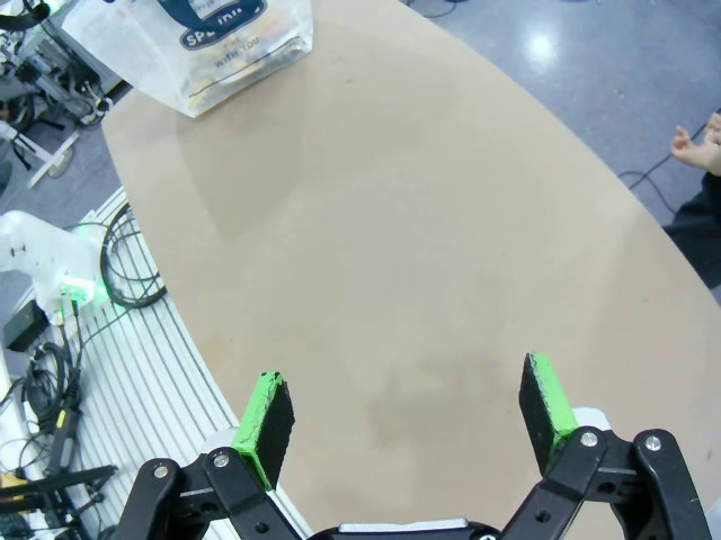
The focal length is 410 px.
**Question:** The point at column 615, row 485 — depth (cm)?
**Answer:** 7.4

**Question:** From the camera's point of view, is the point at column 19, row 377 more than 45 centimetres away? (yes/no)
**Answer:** Yes

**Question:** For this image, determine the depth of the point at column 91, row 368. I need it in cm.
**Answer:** 84.9

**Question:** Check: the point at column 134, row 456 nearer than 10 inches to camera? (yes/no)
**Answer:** No

